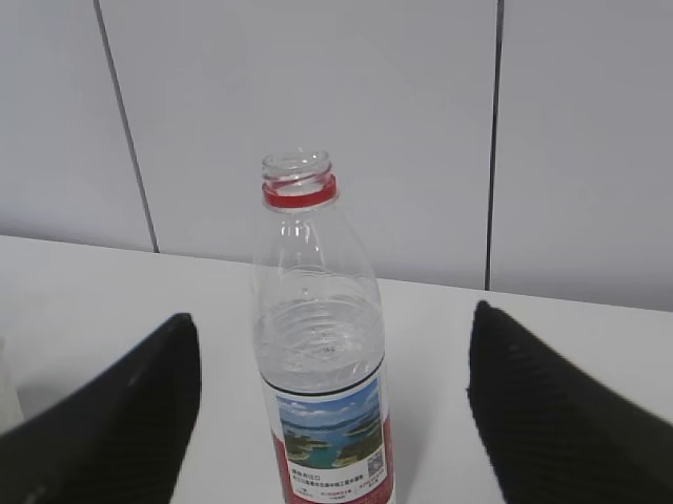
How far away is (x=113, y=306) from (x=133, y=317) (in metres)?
0.042

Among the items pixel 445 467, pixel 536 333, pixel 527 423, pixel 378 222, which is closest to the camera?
pixel 527 423

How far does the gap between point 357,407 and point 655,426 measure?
0.179m

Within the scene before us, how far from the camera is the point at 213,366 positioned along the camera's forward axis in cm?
45.2

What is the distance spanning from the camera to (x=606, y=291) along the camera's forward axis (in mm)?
508

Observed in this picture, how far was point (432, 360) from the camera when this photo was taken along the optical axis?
0.435m

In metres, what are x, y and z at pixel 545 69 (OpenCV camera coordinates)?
(0.173, -0.137, 0.436)

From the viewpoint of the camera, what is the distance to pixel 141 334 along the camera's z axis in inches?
20.03

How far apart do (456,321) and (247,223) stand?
27.1 cm

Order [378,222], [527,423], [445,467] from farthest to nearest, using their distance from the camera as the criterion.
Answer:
[378,222] > [445,467] > [527,423]

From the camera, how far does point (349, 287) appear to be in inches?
8.93

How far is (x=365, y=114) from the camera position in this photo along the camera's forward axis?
50.3 cm

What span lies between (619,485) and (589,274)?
0.486 meters

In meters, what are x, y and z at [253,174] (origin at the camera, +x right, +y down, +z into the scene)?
(-0.095, -0.065, 0.578)

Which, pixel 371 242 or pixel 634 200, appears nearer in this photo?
pixel 634 200

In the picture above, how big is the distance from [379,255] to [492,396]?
465mm

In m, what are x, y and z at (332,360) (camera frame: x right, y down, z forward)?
(-0.003, 0.057, 0.231)

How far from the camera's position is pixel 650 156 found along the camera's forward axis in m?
0.444

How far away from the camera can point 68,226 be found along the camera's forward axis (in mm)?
718

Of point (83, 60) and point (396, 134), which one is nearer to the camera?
point (396, 134)

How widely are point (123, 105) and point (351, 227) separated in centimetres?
29.7

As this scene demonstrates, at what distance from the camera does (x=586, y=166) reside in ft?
1.514
